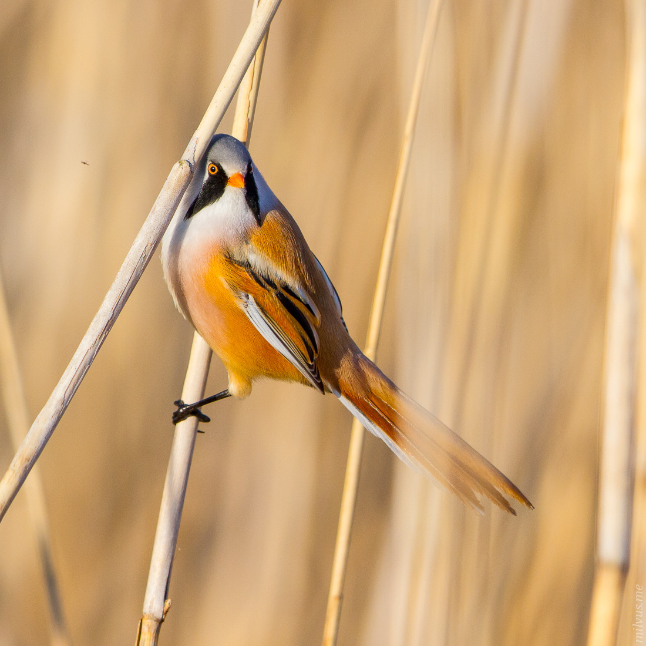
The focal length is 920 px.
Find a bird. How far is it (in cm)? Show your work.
Position in the image: (295, 320)
Opposite edges: (181, 198), (515, 514)
Size in the image = √((515 - 181)² + (514 - 198)²) = 460 px
Actual size ≈ 12.7 cm
Depth = focal length · actual size / size in the image = 920 · 12.7 / 460 = 25.4 cm
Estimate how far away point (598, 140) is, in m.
0.33
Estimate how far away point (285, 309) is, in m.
0.26
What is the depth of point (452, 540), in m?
0.28
